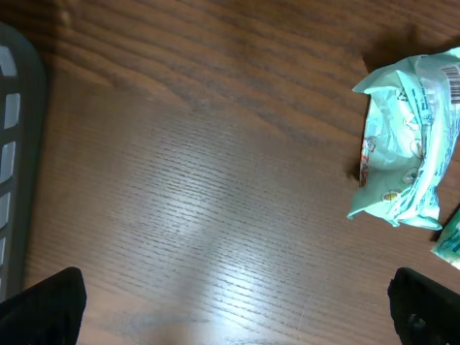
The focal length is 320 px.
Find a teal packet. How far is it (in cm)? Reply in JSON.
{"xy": [417, 88], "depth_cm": 18.2}
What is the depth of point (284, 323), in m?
0.285
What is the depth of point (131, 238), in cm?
27.0
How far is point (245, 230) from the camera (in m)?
0.260
